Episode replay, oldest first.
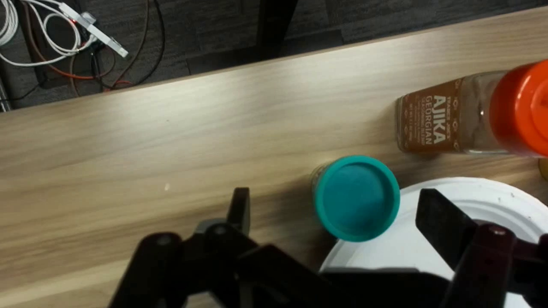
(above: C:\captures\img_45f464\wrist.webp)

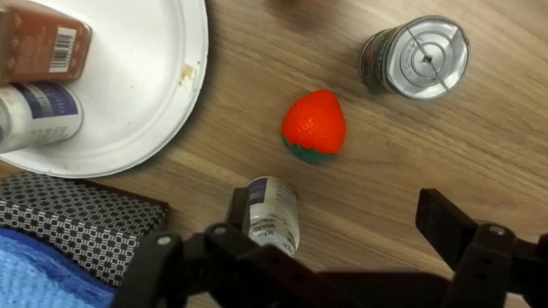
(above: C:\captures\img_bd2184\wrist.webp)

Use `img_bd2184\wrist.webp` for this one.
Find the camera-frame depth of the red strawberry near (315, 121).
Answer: 20.7cm
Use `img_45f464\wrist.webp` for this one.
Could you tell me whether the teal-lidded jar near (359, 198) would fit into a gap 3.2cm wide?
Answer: no
